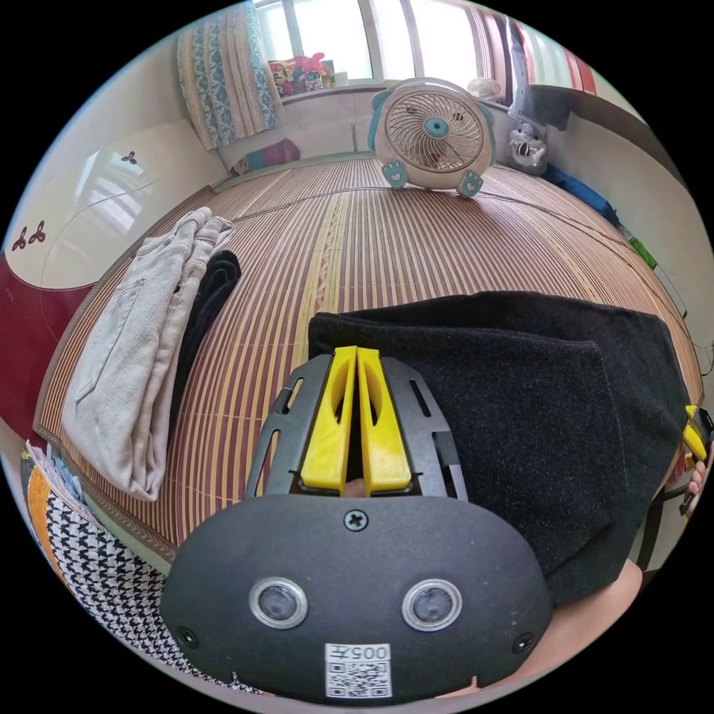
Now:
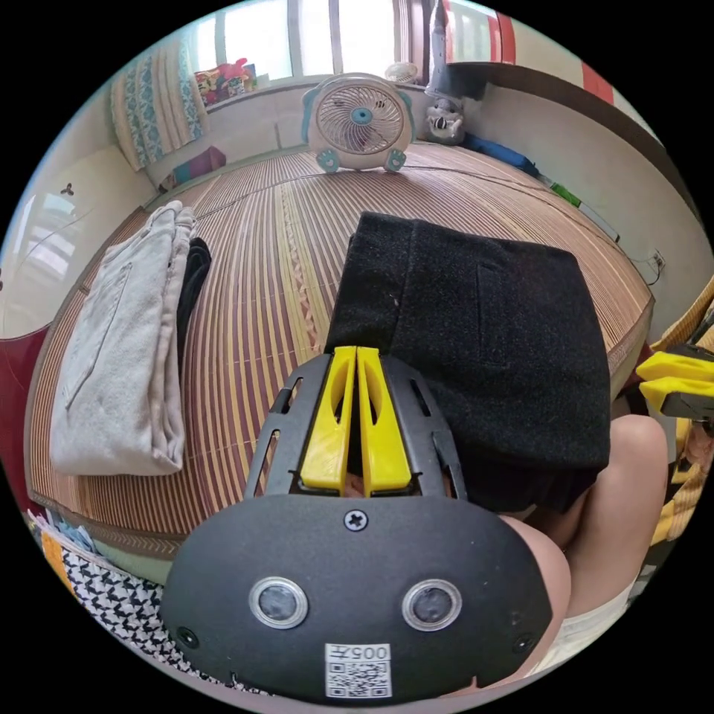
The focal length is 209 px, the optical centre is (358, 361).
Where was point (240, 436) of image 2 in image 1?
[214, 486]
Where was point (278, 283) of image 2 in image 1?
[292, 325]
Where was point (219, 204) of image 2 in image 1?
[275, 204]
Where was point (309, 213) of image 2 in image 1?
[355, 236]
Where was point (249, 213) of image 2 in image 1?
[296, 221]
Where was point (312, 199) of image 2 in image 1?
[364, 218]
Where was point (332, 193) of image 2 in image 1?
[389, 213]
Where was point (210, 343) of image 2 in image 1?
[211, 377]
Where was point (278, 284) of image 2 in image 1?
[292, 326]
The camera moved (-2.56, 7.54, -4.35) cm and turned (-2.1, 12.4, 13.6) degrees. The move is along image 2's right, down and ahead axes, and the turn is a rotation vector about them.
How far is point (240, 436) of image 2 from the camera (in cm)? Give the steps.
Match in image 1: (214, 486)
Lens distortion: too large to triangulate
Depth by eye: about 16.5 cm
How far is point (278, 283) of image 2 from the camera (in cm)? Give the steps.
Match in image 1: (292, 325)
Lens distortion: too large to triangulate
Depth by eye: about 24.5 cm
